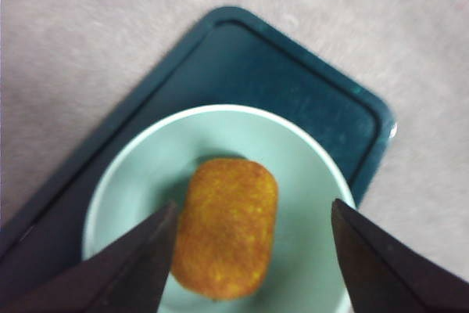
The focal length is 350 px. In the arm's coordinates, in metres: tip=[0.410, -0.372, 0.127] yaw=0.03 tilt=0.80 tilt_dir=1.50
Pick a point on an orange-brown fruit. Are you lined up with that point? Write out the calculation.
Orange-brown fruit: pixel (225, 227)
Going straight down, the gripper lands at: (247, 233)
Gap right in the image ≈ -0.010 m
Gap up in the image ≈ 0.003 m
Image right, in the arm's axes = (cos(yaw), sin(yaw)) = (cos(0.03), sin(0.03)) = (1.000, 0.030)
Image up, in the arm's axes = (-sin(yaw), cos(yaw)) = (-0.030, 1.000)
Move = gap right × image right + gap up × image up = -0.010 × (1.000, 0.030) + 0.003 × (-0.030, 1.000) = (-0.010, 0.003) m
Target = tip + move = (0.410, -0.372) + (-0.010, 0.003) = (0.400, -0.369) m
Distance to move = √((-0.010)² + 0.003²) = 0.010 m
Lined up (within 0.02 m)? 0.010 < 0.02, so yes
